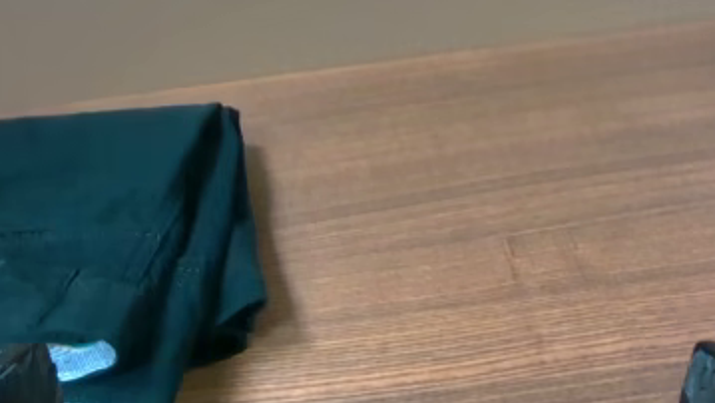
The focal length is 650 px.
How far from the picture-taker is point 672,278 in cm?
33.9

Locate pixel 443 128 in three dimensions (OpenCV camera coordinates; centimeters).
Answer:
(6.6, -5.7, 49.7)

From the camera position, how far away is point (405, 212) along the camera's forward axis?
41.6 cm

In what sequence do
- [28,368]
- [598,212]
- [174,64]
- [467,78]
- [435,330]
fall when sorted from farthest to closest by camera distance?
[174,64] > [467,78] > [598,212] > [435,330] > [28,368]

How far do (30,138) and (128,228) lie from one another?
15.0cm

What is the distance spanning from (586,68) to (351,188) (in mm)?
251

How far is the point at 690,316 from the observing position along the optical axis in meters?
0.32

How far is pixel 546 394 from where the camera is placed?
0.29 metres

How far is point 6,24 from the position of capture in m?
0.59

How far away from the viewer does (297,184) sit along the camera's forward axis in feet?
1.51

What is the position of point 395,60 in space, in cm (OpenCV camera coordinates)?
(3.6, -13.5, 61.3)

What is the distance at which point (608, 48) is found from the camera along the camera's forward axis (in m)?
0.57

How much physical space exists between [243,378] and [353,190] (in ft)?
0.52

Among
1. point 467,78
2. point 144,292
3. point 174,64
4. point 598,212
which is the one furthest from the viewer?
point 174,64

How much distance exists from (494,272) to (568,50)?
0.31m

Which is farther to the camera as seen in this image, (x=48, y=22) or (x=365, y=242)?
(x=48, y=22)

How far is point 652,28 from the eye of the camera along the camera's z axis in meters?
0.60

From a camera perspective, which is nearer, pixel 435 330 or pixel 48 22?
pixel 435 330

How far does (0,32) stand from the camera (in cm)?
59.5

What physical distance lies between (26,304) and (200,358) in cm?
8.8

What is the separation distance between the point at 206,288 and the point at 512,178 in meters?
0.22

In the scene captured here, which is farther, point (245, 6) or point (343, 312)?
point (245, 6)

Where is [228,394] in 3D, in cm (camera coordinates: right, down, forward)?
(-6.1, 9.1, 31.8)
